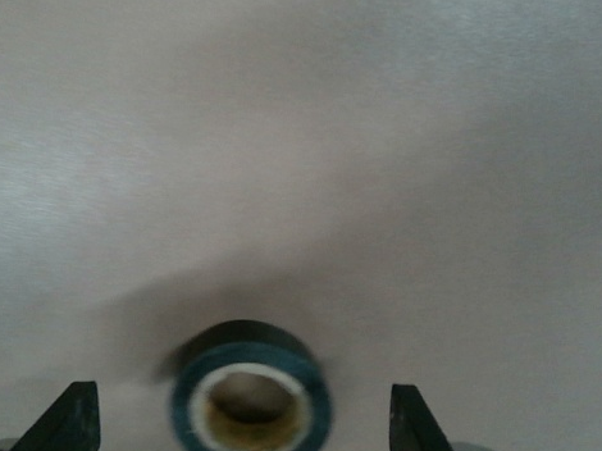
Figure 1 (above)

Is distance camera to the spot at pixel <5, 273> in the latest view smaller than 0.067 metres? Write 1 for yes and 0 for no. 0
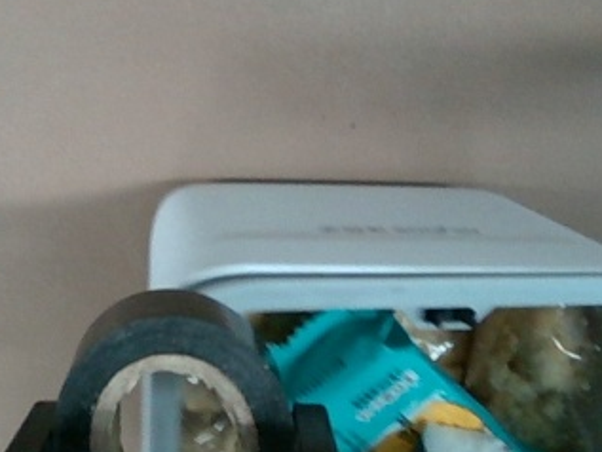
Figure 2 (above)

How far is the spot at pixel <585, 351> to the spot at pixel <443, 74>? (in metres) Roughly 0.116 metres
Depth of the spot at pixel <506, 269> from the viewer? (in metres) Roughly 0.186 metres
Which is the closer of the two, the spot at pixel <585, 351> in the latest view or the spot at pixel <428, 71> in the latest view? The spot at pixel <585, 351> in the latest view
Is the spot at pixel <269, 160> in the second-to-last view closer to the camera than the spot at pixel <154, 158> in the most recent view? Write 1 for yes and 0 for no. 1
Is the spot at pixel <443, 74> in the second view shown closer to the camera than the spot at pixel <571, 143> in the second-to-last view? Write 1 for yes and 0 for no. 0
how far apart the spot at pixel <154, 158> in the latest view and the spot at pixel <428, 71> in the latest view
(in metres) Roughly 0.111 metres
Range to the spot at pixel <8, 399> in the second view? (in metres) Roughly 0.291 metres
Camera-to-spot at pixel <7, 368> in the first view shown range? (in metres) Roughly 0.166 metres
